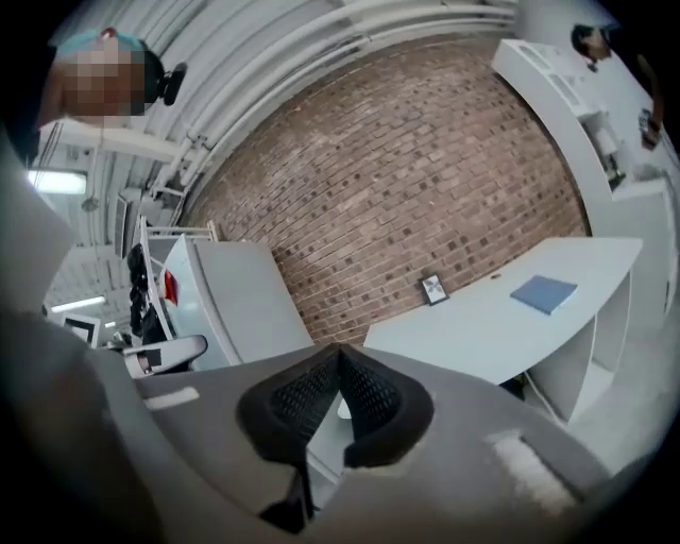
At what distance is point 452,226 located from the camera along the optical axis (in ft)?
2.366

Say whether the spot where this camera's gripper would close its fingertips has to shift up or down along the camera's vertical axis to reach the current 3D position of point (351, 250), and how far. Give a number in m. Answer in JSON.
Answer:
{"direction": "up", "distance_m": 0.141}

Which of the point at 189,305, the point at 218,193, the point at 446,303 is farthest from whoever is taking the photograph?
the point at 218,193

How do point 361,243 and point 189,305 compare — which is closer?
point 189,305

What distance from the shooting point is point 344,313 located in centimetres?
95.1

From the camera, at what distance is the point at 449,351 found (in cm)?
39.8

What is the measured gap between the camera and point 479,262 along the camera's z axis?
69.1cm

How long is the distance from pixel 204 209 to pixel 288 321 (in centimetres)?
147.1

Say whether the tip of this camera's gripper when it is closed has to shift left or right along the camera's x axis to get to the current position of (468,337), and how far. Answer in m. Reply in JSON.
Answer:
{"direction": "right", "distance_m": 0.412}

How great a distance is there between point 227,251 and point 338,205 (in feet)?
2.075

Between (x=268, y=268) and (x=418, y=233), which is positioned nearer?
(x=418, y=233)

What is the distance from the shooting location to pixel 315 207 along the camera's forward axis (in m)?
0.938

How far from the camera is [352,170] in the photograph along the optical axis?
845mm

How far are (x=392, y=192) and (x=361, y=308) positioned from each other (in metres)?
0.668

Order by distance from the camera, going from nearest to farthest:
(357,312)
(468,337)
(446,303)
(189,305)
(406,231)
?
(468,337), (189,305), (446,303), (406,231), (357,312)

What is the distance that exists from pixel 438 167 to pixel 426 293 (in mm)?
676

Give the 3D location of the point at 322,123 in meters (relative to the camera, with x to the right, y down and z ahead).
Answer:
(-0.105, -0.939, 0.860)

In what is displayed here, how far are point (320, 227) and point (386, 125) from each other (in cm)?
73.4

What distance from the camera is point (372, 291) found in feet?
2.905

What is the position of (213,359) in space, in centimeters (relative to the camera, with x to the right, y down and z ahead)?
(-51.6, 38.6, 51.0)

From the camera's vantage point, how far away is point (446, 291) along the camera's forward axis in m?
0.716

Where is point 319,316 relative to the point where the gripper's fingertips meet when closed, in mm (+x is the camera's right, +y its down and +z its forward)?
(-116, 270, 901)

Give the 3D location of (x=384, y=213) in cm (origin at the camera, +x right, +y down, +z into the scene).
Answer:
(24.4, -28.3, 82.2)

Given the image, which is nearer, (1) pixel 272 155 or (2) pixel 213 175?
(1) pixel 272 155

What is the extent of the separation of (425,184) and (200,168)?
1.745 m

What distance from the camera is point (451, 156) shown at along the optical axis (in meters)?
0.670

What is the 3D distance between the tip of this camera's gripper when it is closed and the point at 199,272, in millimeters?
667
